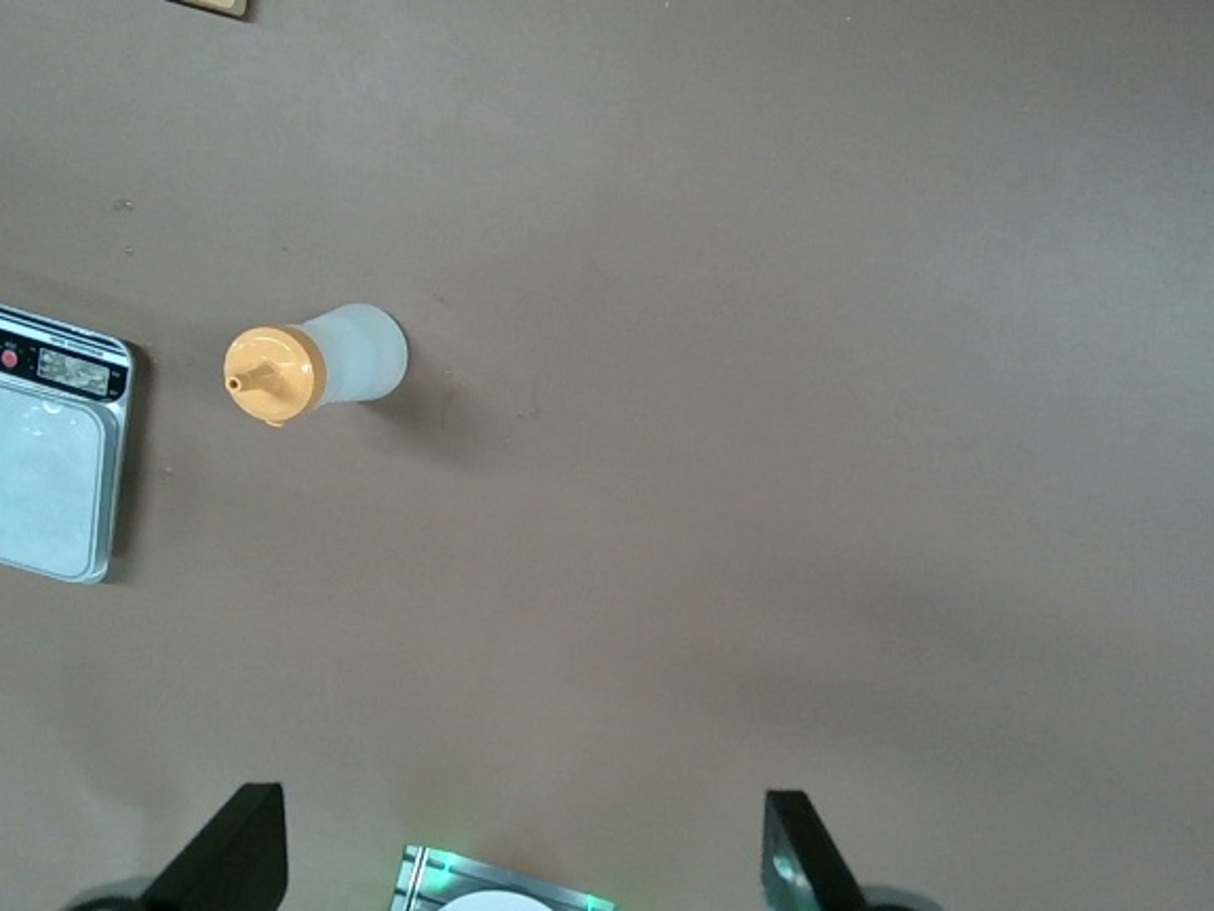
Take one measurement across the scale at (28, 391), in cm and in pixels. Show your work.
True span ≈ 19.5 cm
Edge pixels: (4, 561), (40, 317)
Apparent span = √((40 − 4)² + (561 − 317)²) = 247 px
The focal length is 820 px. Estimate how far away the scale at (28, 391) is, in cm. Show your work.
Depth = focal length × true span ÷ apparent span = 820 × 19.5 ÷ 247 = 64.7 cm
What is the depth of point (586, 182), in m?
0.566
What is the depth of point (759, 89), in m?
0.542
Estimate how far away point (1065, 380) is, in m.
0.575
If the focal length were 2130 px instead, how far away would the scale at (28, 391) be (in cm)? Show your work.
Depth = focal length × true span ÷ apparent span = 2130 × 19.5 ÷ 247 = 168.2 cm
